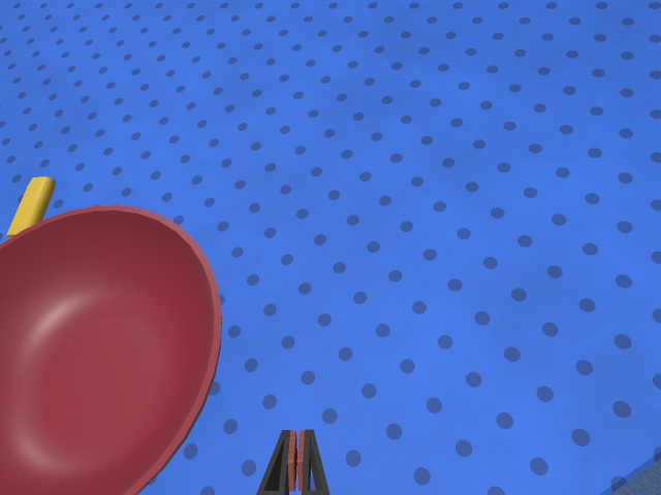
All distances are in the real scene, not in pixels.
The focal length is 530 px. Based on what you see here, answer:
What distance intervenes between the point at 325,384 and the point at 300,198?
0.333ft

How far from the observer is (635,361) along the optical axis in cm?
21.0

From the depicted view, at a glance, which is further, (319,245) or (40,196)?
(40,196)

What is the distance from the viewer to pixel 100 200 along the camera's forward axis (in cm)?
31.1

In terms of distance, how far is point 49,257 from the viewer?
10.44 inches

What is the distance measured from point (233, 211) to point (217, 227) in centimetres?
1.2

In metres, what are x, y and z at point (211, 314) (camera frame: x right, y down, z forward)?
(-0.051, 0.029, 0.229)

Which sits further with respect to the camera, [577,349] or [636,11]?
[636,11]

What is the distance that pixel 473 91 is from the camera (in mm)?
297

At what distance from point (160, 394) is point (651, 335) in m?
0.209

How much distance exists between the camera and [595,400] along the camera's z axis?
0.677 feet

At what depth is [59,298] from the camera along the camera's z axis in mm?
269

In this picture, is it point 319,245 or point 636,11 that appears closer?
point 319,245

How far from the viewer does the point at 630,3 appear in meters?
0.307

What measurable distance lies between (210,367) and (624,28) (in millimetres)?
287

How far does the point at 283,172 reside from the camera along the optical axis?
0.294 m

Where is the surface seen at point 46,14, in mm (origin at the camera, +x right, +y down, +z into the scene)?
(-227, -186, 424)

